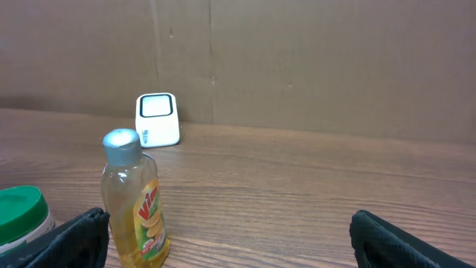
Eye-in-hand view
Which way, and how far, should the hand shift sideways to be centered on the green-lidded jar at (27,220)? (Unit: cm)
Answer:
18.6 centimetres to the left, more or less.
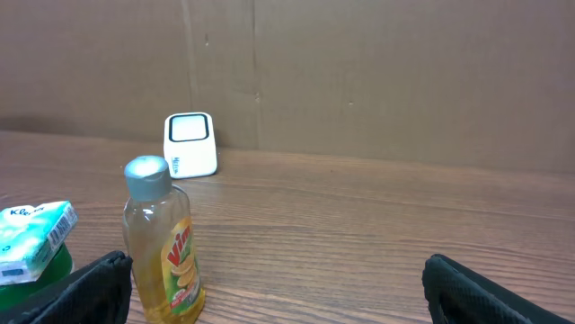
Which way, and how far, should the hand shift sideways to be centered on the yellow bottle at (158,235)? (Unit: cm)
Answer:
9.8 centimetres to the left, more or less.
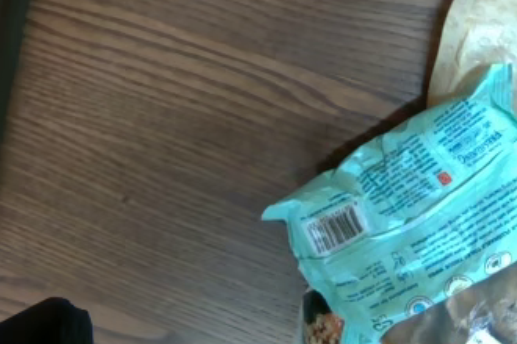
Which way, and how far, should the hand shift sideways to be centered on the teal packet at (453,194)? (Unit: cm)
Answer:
5.3 centimetres to the right, more or less.
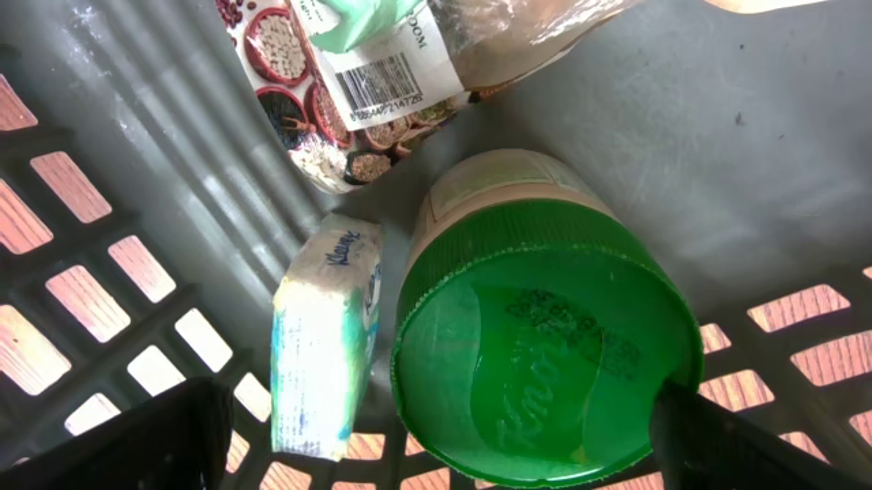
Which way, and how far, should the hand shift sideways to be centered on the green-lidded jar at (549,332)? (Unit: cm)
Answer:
2.5 centimetres to the right, more or less.
